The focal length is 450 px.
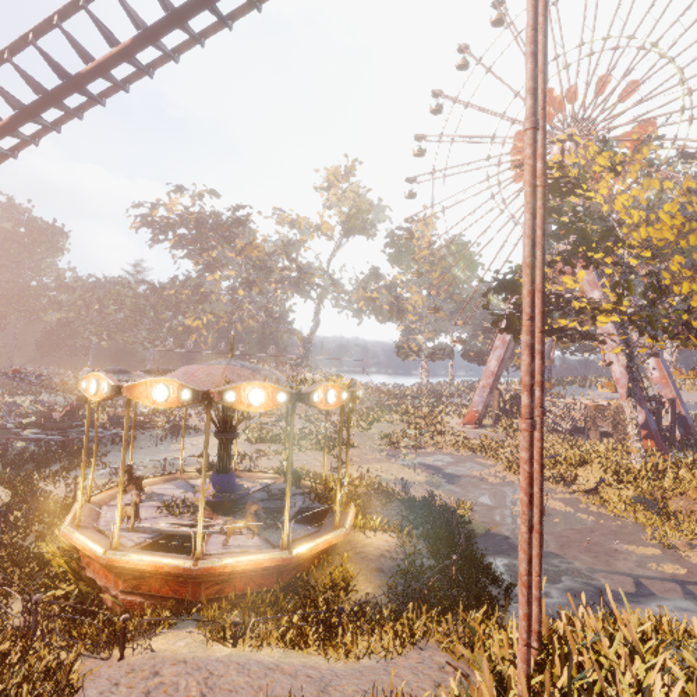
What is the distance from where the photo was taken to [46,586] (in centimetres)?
1126

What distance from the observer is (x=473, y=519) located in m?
18.2

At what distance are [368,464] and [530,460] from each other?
20.2 meters

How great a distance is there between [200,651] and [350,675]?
270cm

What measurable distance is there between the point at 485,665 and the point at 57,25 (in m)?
15.6

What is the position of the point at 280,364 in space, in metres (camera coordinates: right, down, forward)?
(-9.75, 2.20, 63.92)

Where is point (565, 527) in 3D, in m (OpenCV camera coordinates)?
(8.65, 7.12, 18.61)

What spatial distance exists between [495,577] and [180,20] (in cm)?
1733

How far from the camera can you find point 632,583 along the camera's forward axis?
46.2ft

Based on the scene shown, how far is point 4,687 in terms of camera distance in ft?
21.3

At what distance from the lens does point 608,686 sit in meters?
6.61

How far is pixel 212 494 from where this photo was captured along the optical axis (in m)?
12.8

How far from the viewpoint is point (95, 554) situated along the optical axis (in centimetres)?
975

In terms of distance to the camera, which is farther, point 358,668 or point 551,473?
point 551,473

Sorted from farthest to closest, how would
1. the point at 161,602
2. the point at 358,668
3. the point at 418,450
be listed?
the point at 418,450 → the point at 161,602 → the point at 358,668

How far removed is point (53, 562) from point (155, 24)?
13.1 m

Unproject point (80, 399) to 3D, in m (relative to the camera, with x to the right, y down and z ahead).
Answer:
(-17.86, 3.35, 29.41)

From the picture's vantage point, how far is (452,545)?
14036 millimetres

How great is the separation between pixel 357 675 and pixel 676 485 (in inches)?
829

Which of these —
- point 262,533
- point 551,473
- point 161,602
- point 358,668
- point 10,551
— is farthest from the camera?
point 551,473

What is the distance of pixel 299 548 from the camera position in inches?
413

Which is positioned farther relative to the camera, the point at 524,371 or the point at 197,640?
the point at 197,640

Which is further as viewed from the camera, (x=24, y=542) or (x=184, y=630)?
(x=24, y=542)
